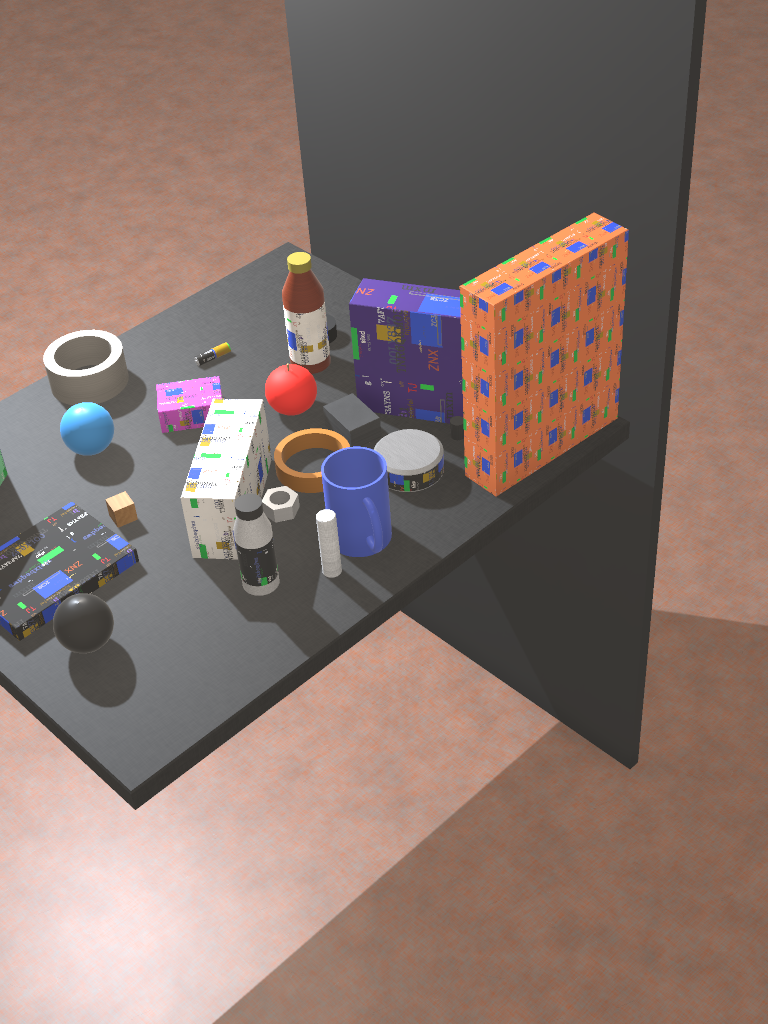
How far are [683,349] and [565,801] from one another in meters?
1.227

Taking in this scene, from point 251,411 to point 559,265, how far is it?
0.404 metres

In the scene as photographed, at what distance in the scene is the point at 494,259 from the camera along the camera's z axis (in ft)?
6.473

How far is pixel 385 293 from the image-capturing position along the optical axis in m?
1.811

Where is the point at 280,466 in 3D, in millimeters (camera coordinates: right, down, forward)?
(-125, -55, 1799)

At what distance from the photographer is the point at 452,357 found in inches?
71.11

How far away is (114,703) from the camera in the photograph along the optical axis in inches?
61.66

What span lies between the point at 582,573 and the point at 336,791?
0.546m

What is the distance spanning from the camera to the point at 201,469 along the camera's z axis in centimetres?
169.4

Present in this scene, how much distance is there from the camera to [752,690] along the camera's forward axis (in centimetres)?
248.5

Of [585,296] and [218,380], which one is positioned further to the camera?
[218,380]

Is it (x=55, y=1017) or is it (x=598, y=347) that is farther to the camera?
(x=55, y=1017)

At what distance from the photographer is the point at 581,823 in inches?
90.85

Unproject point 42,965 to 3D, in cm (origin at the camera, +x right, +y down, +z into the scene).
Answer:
(-50.1, 66.5, 217.8)

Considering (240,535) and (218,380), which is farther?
(218,380)

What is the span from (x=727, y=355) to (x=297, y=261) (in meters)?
1.542

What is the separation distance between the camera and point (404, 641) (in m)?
2.613
